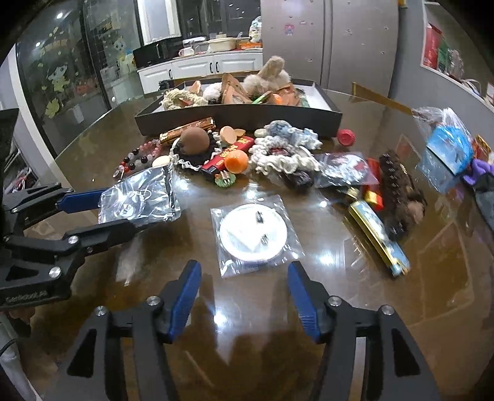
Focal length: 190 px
If the camera focused exactly on the orange ball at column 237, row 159, would the beige plush toy be blurred because it lies in front of the focus or behind the focus?
Behind the focus.
If you slide a card upward over the picture from the bottom, which of the orange ball or the beige plush toy disappears later?
The beige plush toy.
If you index the photo as a matrix with rows counted from the top, does the orange ball sit in an earlier row than the beige plush toy?
No.
Is it false that the orange ball is closer to the camera than the beige plush toy?
No.
